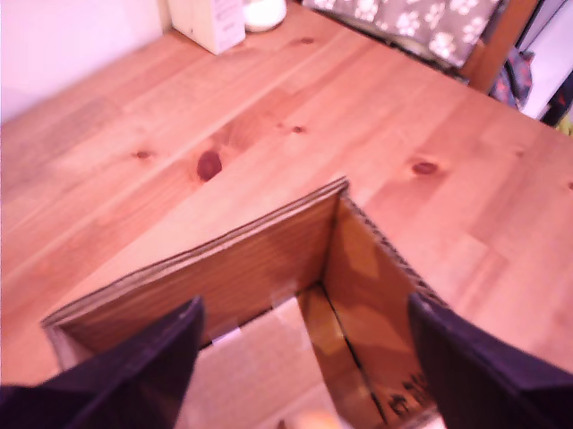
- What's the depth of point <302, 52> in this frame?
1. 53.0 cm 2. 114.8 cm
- 1
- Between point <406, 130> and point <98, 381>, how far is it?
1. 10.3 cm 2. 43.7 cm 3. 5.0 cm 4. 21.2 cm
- 2
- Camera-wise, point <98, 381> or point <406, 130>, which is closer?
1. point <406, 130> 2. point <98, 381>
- 2
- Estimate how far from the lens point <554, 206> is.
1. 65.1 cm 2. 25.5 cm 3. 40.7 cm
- 3
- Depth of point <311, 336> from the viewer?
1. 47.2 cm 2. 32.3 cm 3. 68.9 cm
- 2
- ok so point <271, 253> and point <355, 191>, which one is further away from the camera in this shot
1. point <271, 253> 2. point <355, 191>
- 2
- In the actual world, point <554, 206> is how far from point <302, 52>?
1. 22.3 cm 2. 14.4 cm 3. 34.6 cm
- 3
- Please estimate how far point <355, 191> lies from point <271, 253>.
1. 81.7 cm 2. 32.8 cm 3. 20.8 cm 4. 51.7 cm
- 3
